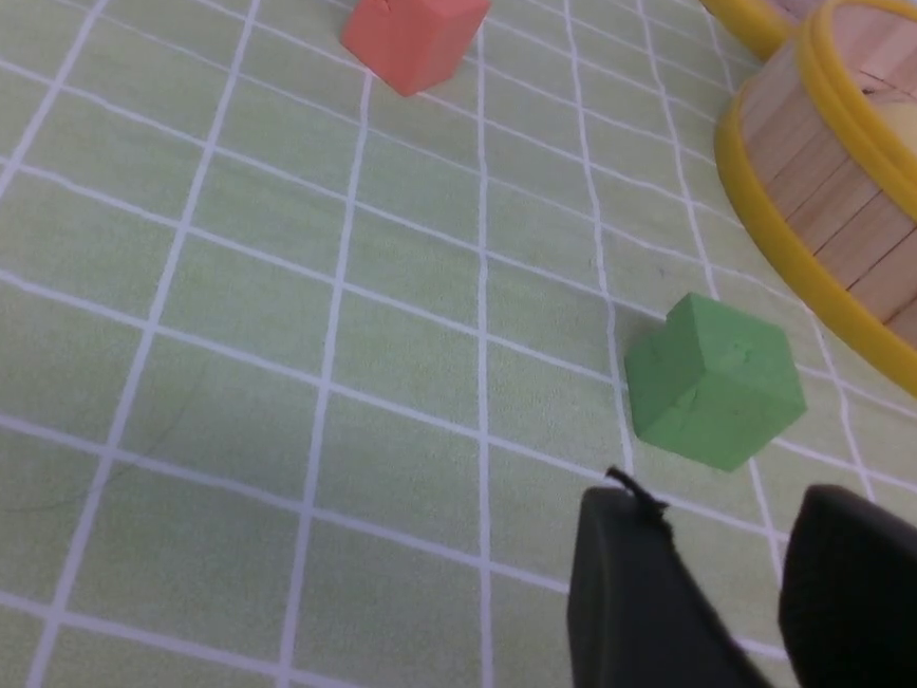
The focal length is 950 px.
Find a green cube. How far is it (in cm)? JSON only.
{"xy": [712, 377], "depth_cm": 27.4}
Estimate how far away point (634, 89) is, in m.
0.451
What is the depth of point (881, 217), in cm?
35.7
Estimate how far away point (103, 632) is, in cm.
19.2
